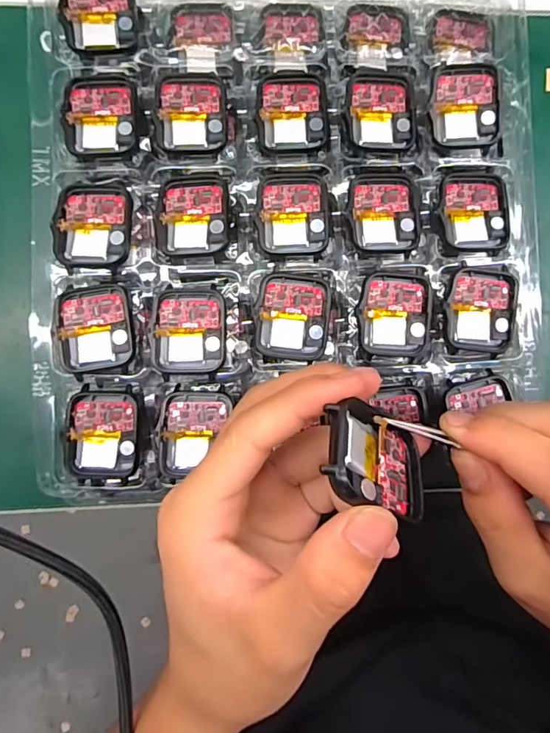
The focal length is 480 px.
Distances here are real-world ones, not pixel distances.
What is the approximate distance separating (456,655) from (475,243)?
0.301 m

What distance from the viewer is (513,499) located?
180 millimetres

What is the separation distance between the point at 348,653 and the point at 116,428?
0.297 meters

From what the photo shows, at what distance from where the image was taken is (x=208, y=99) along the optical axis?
25.1 cm

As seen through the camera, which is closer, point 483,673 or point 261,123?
point 261,123

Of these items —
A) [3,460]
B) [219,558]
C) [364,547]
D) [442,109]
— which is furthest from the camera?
[3,460]

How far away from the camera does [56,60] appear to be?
0.826 feet

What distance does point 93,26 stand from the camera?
0.251 meters

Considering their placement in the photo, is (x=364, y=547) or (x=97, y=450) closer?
(x=364, y=547)

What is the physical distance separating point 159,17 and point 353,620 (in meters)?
0.459

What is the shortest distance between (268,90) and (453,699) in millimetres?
418

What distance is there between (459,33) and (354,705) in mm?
448

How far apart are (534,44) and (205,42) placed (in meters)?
0.204

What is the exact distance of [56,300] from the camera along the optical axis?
250 millimetres

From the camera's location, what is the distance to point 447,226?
0.249m

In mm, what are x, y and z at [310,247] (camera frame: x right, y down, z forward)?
(19, -63, 251)

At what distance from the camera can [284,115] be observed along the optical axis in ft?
0.821

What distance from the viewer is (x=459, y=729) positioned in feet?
1.173

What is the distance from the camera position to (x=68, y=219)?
0.250 meters

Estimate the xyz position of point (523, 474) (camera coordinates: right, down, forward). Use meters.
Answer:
(0.086, 0.037, 0.164)

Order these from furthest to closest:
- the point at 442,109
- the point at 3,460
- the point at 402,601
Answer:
the point at 402,601
the point at 3,460
the point at 442,109

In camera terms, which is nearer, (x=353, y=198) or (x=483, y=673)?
(x=353, y=198)

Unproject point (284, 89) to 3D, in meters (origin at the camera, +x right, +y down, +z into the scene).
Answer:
(0.005, -0.150, 0.249)
